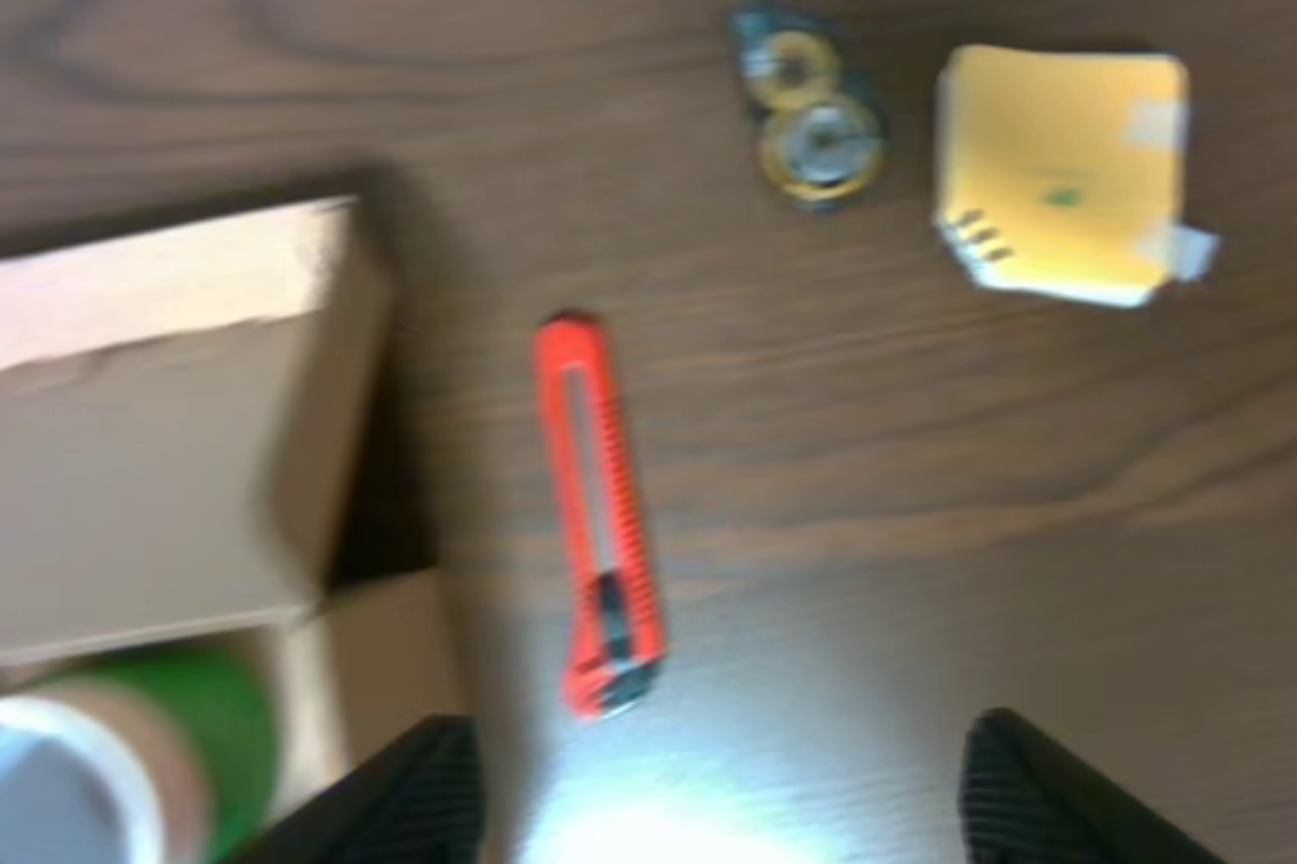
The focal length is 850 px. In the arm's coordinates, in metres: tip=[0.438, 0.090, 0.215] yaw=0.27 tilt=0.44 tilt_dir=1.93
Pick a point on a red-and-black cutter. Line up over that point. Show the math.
Red-and-black cutter: pixel (614, 596)
Where the gripper would land: (745, 565)
Offset right in the picture ≈ -0.048 m
Offset up in the picture ≈ -0.012 m
Picture right, in the arm's axes = (cos(yaw), sin(yaw)) = (cos(0.27), sin(0.27)) = (0.964, 0.267)
Picture up, in the arm's axes = (-sin(yaw), cos(yaw)) = (-0.267, 0.964)
Move = offset right × picture right + offset up × picture up = -0.048 × (0.964, 0.267) + (-0.012) × (-0.267, 0.964) = (-0.043, -0.024) m
New position = tip + move = (0.438, 0.090) + (-0.043, -0.024) = (0.395, 0.066) m
Length of the move = √((-0.043)² + (-0.024)²) = 0.049 m
Lined up already (within 0.02 m)? 0.049 ≥ 0.02, so no
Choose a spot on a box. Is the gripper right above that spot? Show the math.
Box: pixel (139, 408)
Where the gripper would land: (745, 565)
Offset right in the picture ≈ -0.212 m
Offset up in the picture ≈ 0.055 m
Picture right, in the arm's axes = (cos(yaw), sin(yaw)) = (cos(0.27), sin(0.27)) = (0.964, 0.267)
Picture up, in the arm's axes = (-sin(yaw), cos(yaw)) = (-0.267, 0.964)
Move = offset right × picture right + offset up × picture up = -0.212 × (0.964, 0.267) + 0.055 × (-0.267, 0.964) = (-0.219, -0.004) m
New position = tip + move = (0.438, 0.090) + (-0.219, -0.004) = (0.219, 0.086) m
Length of the move = √((-0.219)² + (-0.004)²) = 0.219 m
Lined up (within 0.02 m)? 0.219 ≥ 0.02, so no
